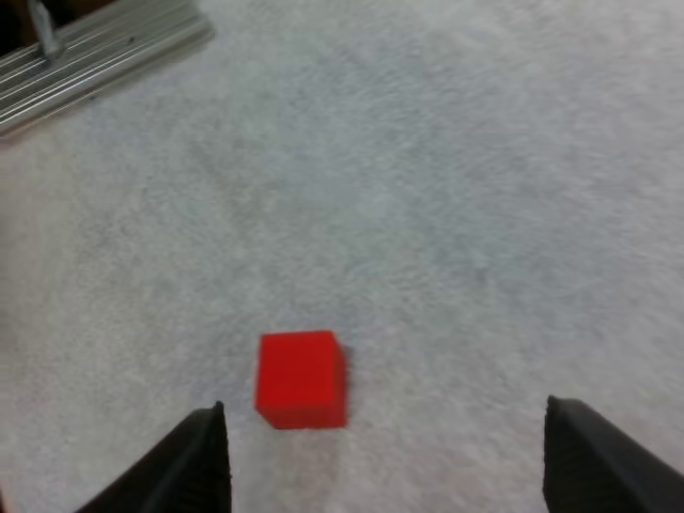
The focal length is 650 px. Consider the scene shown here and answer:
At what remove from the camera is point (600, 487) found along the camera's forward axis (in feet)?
0.288

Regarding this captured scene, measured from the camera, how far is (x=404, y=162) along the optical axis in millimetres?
432

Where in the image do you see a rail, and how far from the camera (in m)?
(96, 43), 0.523 m

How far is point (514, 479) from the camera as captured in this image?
1.044 ft

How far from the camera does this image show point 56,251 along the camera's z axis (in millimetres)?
440

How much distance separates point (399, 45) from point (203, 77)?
152mm

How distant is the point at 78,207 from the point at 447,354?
0.907ft

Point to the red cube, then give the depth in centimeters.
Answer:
[301, 377], 32.2 centimeters

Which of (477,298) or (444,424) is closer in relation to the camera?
(444,424)

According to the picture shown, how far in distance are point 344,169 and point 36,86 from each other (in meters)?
0.259

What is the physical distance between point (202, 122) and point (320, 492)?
0.283 metres

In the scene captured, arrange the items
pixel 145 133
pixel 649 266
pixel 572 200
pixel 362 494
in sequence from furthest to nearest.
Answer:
pixel 145 133 → pixel 572 200 → pixel 649 266 → pixel 362 494

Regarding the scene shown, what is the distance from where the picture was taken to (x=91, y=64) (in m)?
0.512

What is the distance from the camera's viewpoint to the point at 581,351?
0.346m

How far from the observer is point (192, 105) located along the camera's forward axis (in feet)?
1.613

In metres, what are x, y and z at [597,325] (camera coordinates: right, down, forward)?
(0.133, 0.032, 0.352)

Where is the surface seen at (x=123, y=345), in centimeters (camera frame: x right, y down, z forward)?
(-13.6, 4.8, 39.4)

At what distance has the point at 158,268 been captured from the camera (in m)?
0.419
